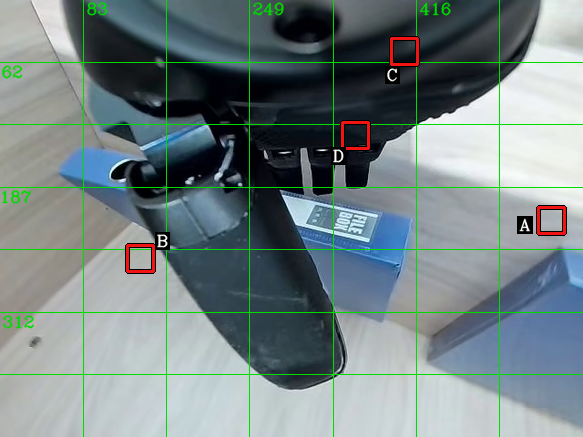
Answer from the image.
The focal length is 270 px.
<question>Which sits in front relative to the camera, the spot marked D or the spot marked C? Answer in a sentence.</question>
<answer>In the comparison between the spot marked D and the spot marked C, the closer to the camera is the spot marked C.</answer>
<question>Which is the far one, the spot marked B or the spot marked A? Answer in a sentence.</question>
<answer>When the spot marked B and the spot marked A are compared by camera distance, the farther is the spot marked B.</answer>
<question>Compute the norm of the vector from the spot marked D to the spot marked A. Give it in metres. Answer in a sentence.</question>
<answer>The spot marked A lies at a distance from the spot marked D of about 0.21 m.</answer>
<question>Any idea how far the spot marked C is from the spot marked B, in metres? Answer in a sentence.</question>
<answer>The spot marked C and the spot marked B sit about 0.47 m from each other.</answer>
